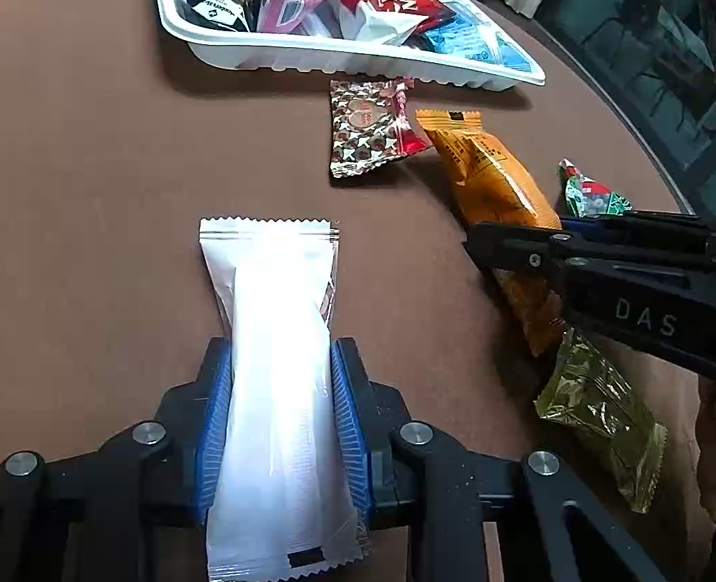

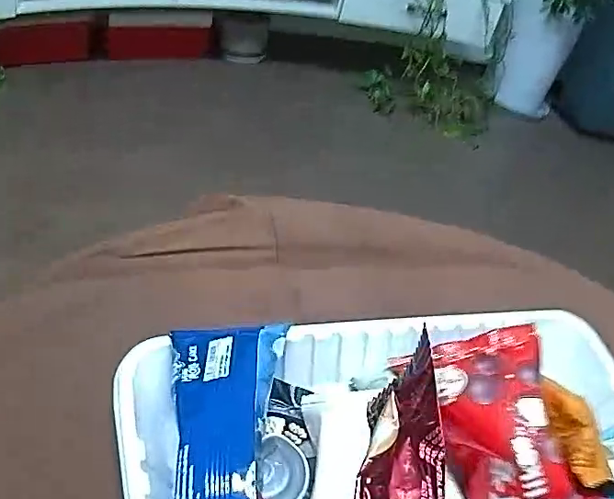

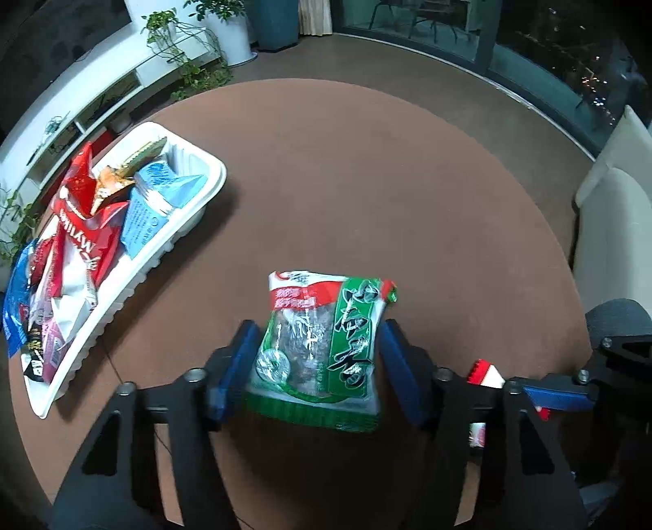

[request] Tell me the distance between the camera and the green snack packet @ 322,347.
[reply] About 11.5cm.
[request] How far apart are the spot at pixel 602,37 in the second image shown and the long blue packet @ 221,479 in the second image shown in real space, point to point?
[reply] About 256.5cm.
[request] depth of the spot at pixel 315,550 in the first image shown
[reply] About 9.4cm.
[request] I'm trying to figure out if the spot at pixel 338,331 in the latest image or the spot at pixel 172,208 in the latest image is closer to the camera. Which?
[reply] The spot at pixel 338,331 in the latest image.
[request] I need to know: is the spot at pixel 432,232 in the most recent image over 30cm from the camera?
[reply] No.
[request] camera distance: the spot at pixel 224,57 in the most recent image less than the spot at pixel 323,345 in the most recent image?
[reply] No.
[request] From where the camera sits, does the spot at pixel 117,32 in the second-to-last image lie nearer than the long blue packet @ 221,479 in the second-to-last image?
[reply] No.
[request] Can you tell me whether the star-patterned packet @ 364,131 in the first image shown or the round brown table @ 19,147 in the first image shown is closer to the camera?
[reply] The round brown table.
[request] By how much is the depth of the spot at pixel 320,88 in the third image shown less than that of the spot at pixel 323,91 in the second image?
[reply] 187.1cm.
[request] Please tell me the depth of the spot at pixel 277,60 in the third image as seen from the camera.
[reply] About 164.5cm.
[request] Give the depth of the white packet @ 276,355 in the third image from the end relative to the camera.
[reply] About 11.8cm.
